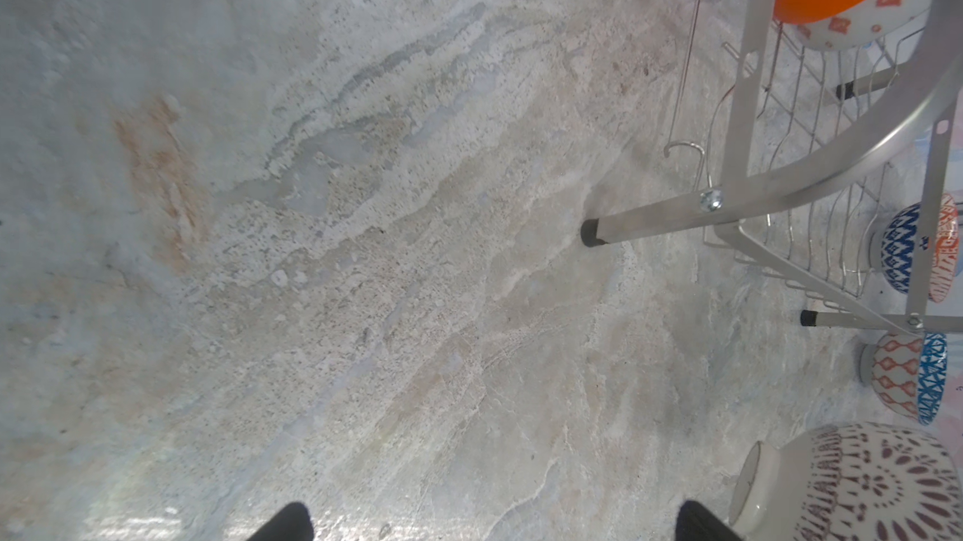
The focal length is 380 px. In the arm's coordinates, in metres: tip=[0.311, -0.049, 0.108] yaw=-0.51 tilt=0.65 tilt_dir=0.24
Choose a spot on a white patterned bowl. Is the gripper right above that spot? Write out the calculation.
White patterned bowl: at (861, 20)
Where the gripper would land: (389, 412)
Gap right in the picture: about 0.224 m
Gap up in the picture: about 0.188 m
Picture right, in the arm's axes = (cos(yaw), sin(yaw)) = (cos(-0.51), sin(-0.51)) = (0.873, -0.488)
Picture up, in the arm's axes = (-sin(yaw), cos(yaw)) = (0.488, 0.873)
Move = gap right * picture right + gap up * picture up = 0.224 * (0.873, -0.488) + 0.188 * (0.488, 0.873) = (0.287, 0.055) m
New position = tip + move = (0.311, -0.049) + (0.287, 0.055) = (0.598, 0.006) m
Length of the move = sqrt(0.287^2 + 0.055^2) = 0.292 m
Lined up (within 0.02 m)? 0.292 >= 0.02, so no
